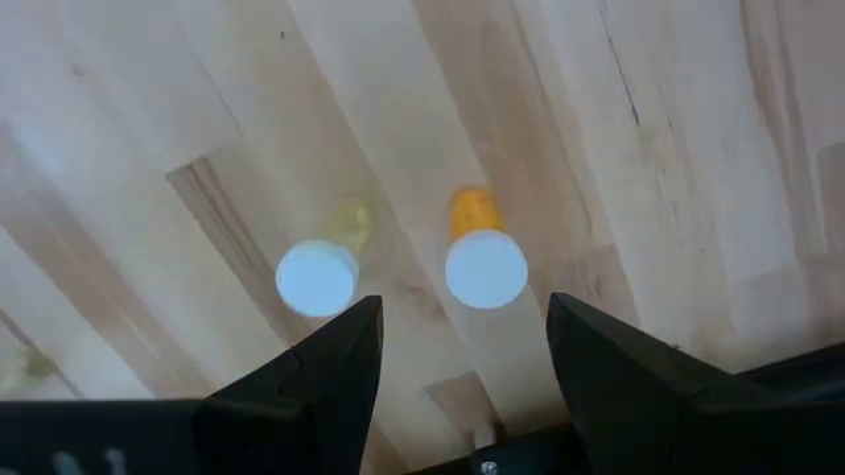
Suppose the white cap near (485, 259) slid a tiny bit right within the picture. Would its on-screen distance from the pale yellow bottle near (318, 268) grow? yes
Seen from the camera, does reaching the white cap near (485, 259) from its left put the hand between the pale yellow bottle near (318, 268) and the white cap near (485, 259)? yes
